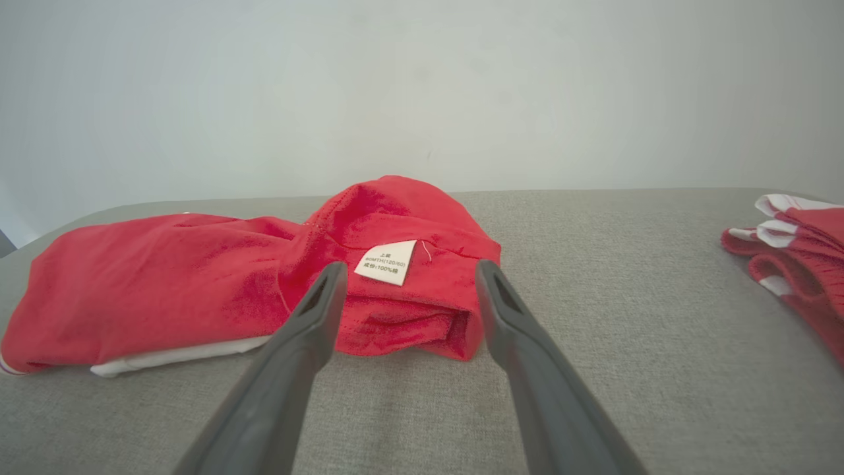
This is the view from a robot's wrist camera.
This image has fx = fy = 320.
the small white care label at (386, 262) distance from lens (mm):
173
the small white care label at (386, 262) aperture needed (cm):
2.5
